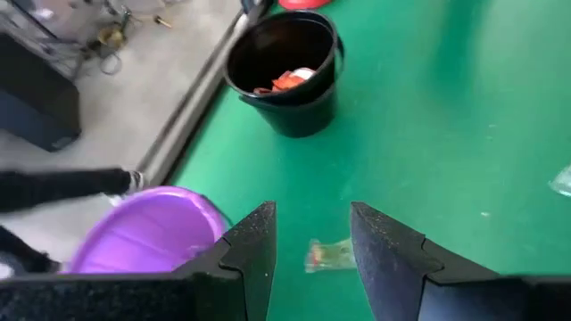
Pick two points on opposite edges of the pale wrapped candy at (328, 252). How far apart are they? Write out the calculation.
Real size: about 2.9 cm
Edges: (328, 243), (330, 270)
Size in the image = sqrt((330 - 328)^2 + (270 - 243)^2) = 27 px
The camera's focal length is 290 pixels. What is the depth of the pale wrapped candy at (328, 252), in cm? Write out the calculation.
Depth = focal length * real size / size in the image = 290 * 2.9 / 27 = 31.1 cm
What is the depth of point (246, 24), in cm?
58.2
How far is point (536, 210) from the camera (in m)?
0.291
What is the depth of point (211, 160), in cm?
45.4
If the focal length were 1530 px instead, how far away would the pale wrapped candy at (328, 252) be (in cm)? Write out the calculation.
Depth = focal length * real size / size in the image = 1530 * 2.9 / 27 = 164.3 cm
